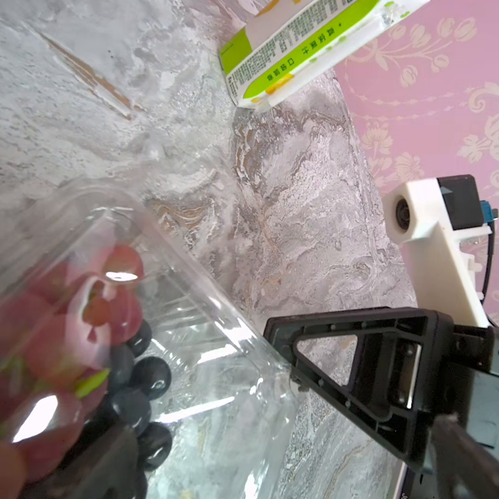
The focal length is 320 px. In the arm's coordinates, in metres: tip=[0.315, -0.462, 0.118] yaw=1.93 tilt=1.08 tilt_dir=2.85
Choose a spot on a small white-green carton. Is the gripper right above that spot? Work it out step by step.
Small white-green carton: at (333, 11)
Where the gripper would land: (129, 405)
Offset right in the image ≈ 0.045 m
Offset up in the image ≈ 0.206 m
Image right, in the arm's axes = (cos(yaw), sin(yaw)) = (cos(1.93), sin(1.93)) = (-0.352, 0.936)
Image up, in the arm's axes = (-sin(yaw), cos(yaw)) = (-0.936, -0.352)
Move = offset right × image right + offset up × image up = 0.045 × (-0.352, 0.936) + 0.206 × (-0.936, -0.352) = (-0.209, -0.030) m
Goal = tip + move = (0.315, -0.462) + (-0.209, -0.030) = (0.106, -0.492) m
Distance to move = √((-0.209)² + (-0.030)²) = 0.211 m
Lined up (within 0.02 m)? 0.211 ≥ 0.02, so no
